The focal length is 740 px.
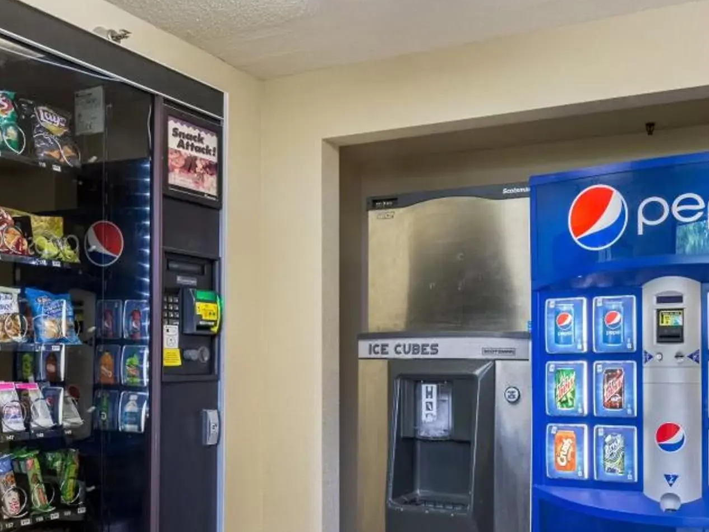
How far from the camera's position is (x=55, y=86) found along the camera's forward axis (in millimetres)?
2264

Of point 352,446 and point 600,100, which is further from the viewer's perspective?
point 352,446

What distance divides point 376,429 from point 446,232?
0.96 metres

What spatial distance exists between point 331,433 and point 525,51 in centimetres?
197

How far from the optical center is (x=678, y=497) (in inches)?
95.8

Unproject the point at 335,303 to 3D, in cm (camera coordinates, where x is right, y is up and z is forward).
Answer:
(-7, -20, 377)

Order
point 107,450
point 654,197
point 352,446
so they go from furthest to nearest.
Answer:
point 352,446 > point 654,197 > point 107,450

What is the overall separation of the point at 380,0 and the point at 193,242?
1.36m

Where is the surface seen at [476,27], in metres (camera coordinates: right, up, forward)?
(0.54, 0.98, 3.21)

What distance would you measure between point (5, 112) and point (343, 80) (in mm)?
1831

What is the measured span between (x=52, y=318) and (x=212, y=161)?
62cm

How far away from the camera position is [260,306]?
12.5 feet

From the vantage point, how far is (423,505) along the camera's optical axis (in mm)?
3187

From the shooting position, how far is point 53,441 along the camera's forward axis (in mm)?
2265

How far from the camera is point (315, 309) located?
12.0 ft

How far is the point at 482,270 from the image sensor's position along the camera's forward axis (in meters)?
3.24

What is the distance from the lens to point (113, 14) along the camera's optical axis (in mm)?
3320

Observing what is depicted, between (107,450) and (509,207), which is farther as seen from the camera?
(509,207)

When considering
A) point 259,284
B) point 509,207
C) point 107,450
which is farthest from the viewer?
point 259,284

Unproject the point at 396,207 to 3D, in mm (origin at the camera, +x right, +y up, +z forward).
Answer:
(222, 256, 3513)

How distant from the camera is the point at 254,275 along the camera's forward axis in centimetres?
381

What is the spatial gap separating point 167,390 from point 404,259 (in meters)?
1.60
